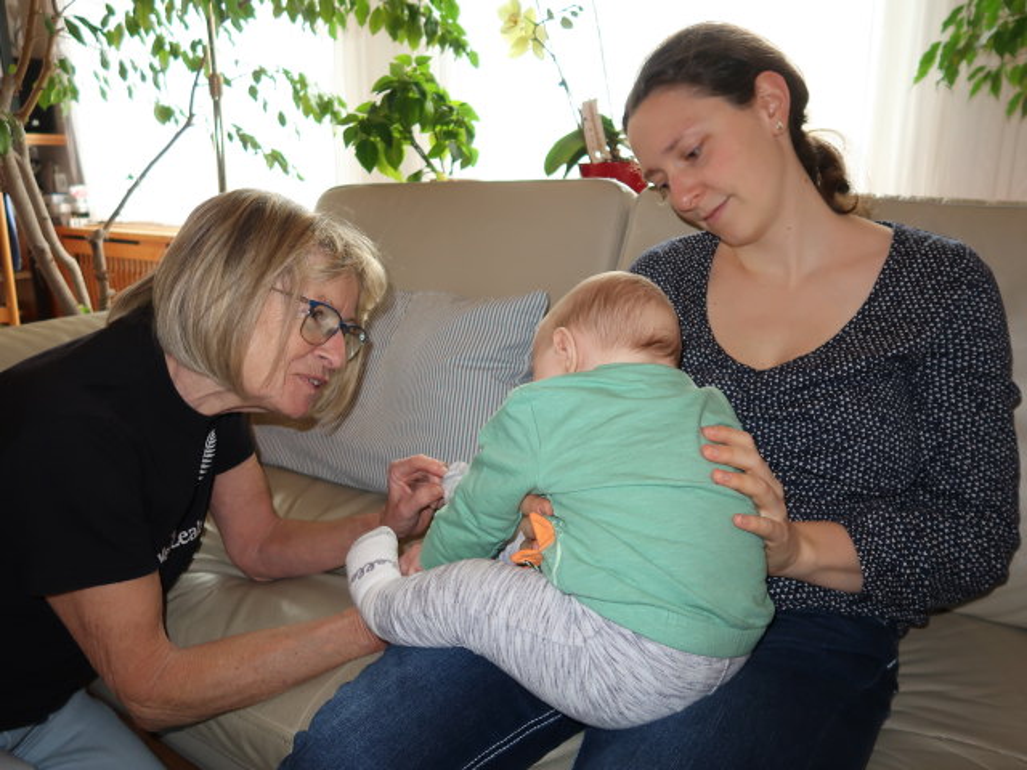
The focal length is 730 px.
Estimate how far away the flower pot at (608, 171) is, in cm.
193.2
